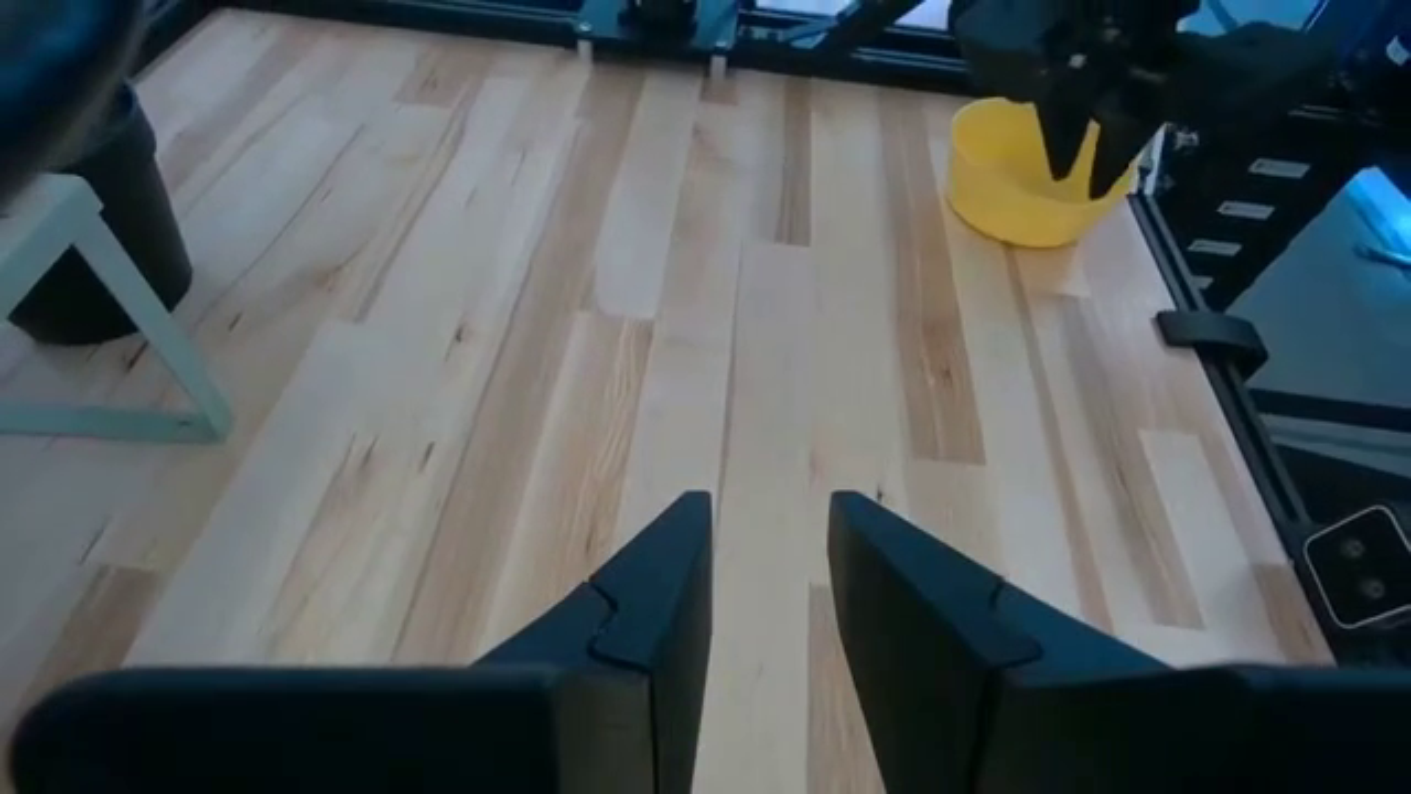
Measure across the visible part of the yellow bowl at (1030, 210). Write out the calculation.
Actual span ≈ 10.6 cm
Edge pixels: (950, 152), (1114, 203)
Span in the image = √((1114 - 950)² + (203 - 152)²) = 172 px
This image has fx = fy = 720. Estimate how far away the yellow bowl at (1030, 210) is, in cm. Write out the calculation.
Distance from the camera = focal length × actual span / span in the image = 720 × 10.6 / 172 = 44.4 cm
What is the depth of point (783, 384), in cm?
38.9
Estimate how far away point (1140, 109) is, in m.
0.326
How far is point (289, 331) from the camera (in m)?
0.383
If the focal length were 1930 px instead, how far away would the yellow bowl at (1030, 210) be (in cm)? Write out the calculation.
Distance from the camera = focal length × actual span / span in the image = 1930 × 10.6 / 172 = 118.9 cm
